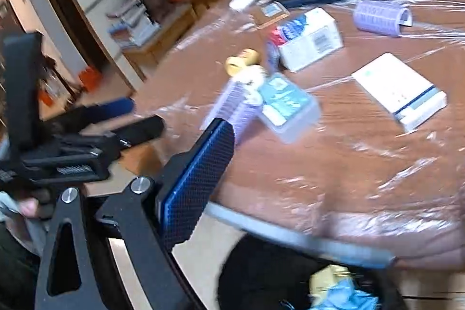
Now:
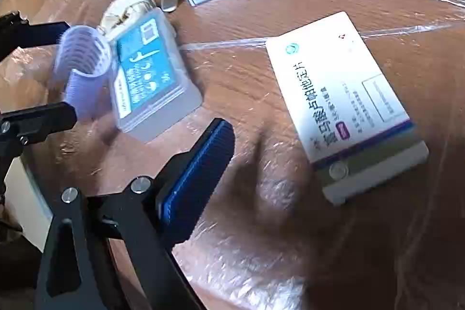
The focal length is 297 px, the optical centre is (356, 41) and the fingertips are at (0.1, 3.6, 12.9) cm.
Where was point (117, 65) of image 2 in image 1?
[262, 104]
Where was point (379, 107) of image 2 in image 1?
[419, 83]
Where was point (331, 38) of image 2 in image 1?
[386, 64]
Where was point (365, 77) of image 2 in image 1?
[409, 75]
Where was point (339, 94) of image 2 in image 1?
[398, 83]
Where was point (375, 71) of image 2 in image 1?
[413, 72]
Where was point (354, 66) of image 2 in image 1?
[402, 72]
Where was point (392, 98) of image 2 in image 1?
[424, 80]
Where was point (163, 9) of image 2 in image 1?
[279, 73]
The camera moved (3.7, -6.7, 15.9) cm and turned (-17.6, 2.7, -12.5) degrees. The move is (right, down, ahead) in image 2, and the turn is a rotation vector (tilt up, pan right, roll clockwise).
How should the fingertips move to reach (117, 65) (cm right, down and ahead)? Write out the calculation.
In image 1: (262, 104)
Lens distortion: too large to triangulate
Depth by eye ≈ 14.7 cm
Right of the camera ≈ -15.7 cm
Down from the camera ≈ 1.6 cm
From the fingertips = (right, down, depth) - fingertips = (-15.7, 1.6, 14.7) - (0.1, 3.6, 12.9) = (-15.8, -2.0, 1.8) cm
If I closed now, would that point be between the fingertips? no
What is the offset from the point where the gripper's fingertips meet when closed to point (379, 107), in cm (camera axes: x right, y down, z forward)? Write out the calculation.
In image 1: (419, 83)
Lens distortion: small
Without the rotation = (419, 83) rotated by (17.6, -2.7, 12.5) degrees = (404, 3)
Parallax in y = 3 - 107 = -104 px
Pixels from centre = 3 - 41 = -38 px
Depth = (focal length · move down - pixels from centre · move ahead) / parallax = (297 · (-6.7) - (-38) · 15.9) / (-104) = (-1989.9 - (-604.2)) / (-104) = -1385.7 / (-104) = 13.3 cm
Right of the camera = (x - centre x) · depth / focal length = (379 - 356) · 13.3 / 297 = 1.0 cm
Down from the camera = (y - centre y) · depth / focal length = (107 - 41) · 13.3 / 297 = 3.0 cm
From the fingertips = (right, down, depth) - fingertips = (1.0, 3.0, 13.3) - (0.1, 3.6, 12.9) = (0.9, -0.6, 0.4) cm
If I closed now, would that point be between the fingertips? maybe
